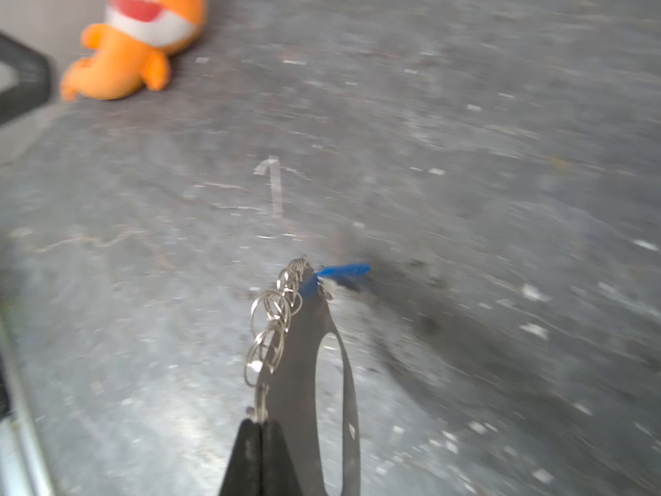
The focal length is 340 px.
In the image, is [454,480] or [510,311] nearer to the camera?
[454,480]

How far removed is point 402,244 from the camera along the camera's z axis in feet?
0.962

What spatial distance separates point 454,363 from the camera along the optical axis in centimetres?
25.7

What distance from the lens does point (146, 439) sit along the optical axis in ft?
0.842

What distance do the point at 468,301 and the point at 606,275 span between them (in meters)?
0.085

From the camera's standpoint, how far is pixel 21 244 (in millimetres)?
355

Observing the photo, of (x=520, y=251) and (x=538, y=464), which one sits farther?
(x=520, y=251)

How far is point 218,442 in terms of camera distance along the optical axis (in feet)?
0.823

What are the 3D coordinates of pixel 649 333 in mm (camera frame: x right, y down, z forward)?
(190, 49, 253)

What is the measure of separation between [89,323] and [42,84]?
0.273 m

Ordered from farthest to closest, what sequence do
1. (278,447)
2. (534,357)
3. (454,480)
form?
(534,357) > (454,480) > (278,447)

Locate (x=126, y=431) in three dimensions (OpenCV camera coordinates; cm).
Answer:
(-17.4, 14.8, 26.0)

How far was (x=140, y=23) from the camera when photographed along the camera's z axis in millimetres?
372

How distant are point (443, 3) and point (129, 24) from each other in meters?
0.362

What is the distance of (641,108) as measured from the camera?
311 millimetres

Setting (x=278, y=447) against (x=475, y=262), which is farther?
(x=475, y=262)

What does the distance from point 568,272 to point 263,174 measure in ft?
0.838

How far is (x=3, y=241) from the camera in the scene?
14.28 inches

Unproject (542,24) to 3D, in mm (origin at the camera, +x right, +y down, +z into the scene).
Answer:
(189, -194, 357)

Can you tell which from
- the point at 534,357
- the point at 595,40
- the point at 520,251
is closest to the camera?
the point at 534,357

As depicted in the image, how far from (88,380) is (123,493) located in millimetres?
99

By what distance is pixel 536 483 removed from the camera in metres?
0.229

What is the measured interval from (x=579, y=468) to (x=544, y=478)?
0.065 ft
